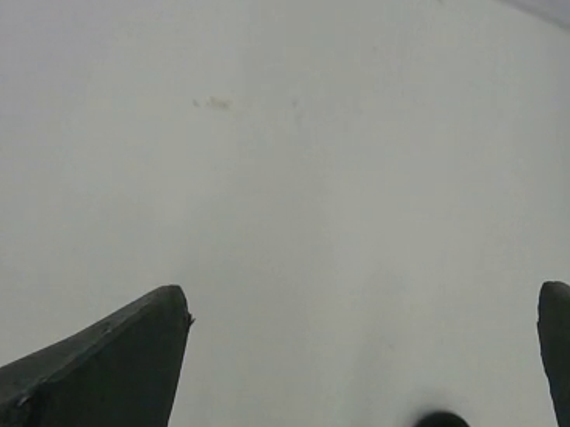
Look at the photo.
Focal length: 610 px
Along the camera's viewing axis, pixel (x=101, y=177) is 437 mm out.
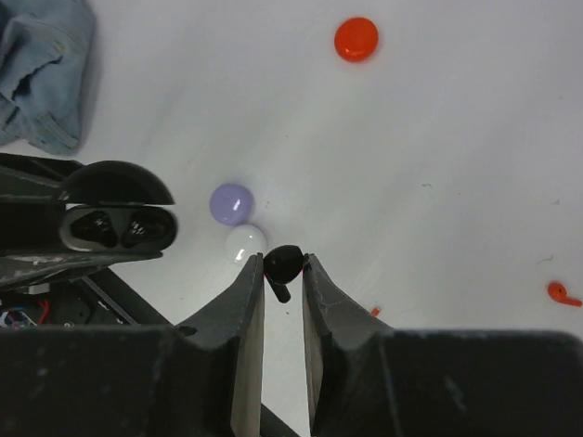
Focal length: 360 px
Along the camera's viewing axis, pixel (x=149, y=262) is 454 mm out.
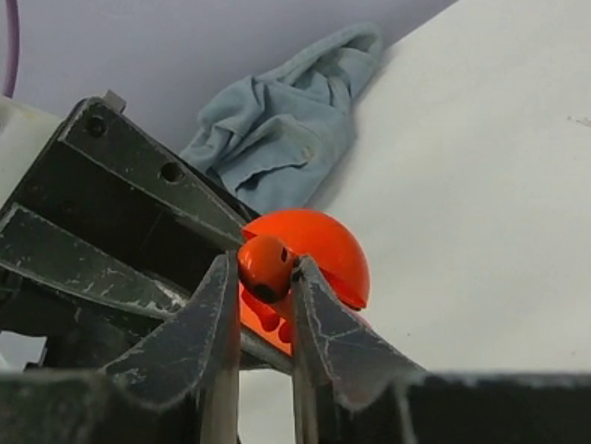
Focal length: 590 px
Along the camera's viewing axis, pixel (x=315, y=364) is 82 mm out.
